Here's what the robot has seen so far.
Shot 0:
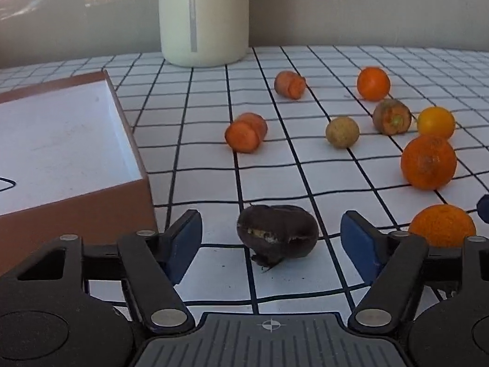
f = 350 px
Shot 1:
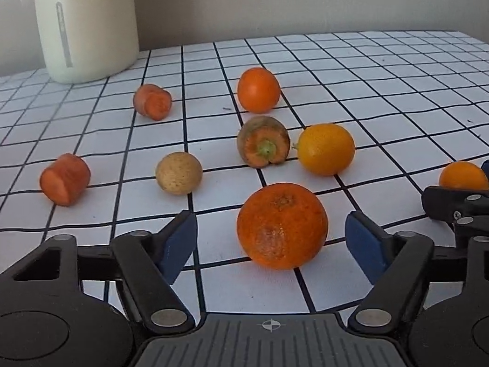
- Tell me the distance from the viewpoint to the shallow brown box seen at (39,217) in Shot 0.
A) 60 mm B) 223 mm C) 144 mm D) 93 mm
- C) 144 mm
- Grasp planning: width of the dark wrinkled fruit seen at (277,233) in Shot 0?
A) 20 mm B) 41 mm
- B) 41 mm
